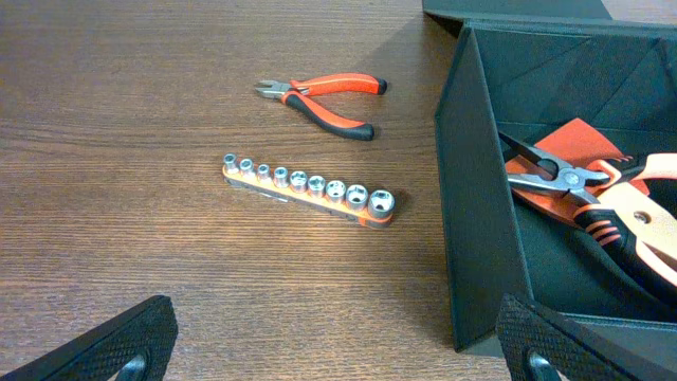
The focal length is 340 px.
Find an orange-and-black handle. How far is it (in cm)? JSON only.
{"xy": [652, 273], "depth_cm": 19.5}
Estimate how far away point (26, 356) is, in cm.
18.5
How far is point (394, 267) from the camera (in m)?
0.215
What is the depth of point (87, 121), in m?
0.281
